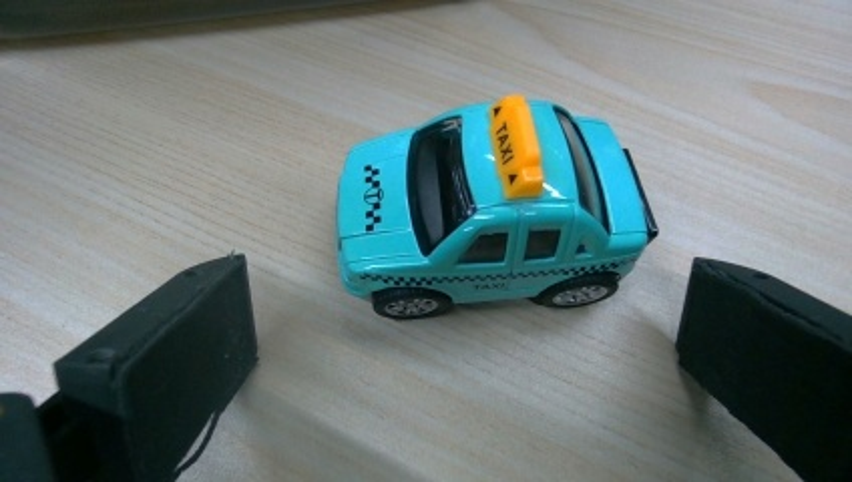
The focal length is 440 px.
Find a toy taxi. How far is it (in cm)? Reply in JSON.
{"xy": [493, 205], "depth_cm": 7.7}
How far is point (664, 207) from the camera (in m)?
0.11
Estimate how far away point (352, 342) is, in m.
0.10
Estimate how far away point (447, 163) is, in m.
0.09
